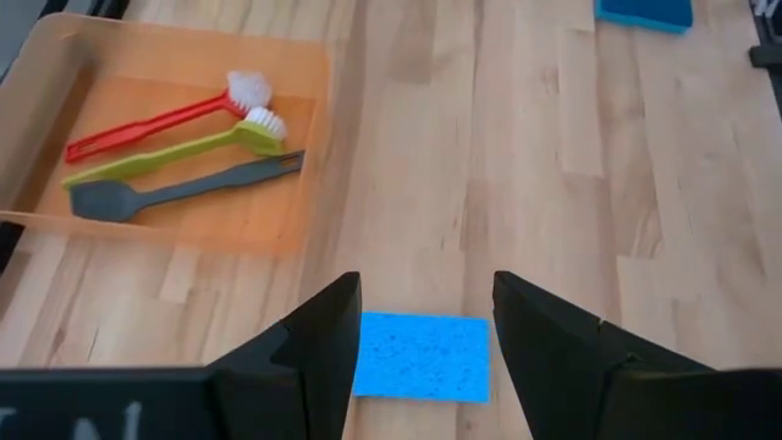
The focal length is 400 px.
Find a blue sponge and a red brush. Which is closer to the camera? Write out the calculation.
Blue sponge: pixel (424, 361), depth ≈ 30.6 cm
Red brush: pixel (246, 95), depth ≈ 35.7 cm
Comparison: 30.6 < 35.7
Closer to the camera: blue sponge
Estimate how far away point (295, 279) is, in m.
0.338
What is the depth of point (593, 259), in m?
0.357
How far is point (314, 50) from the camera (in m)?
0.347
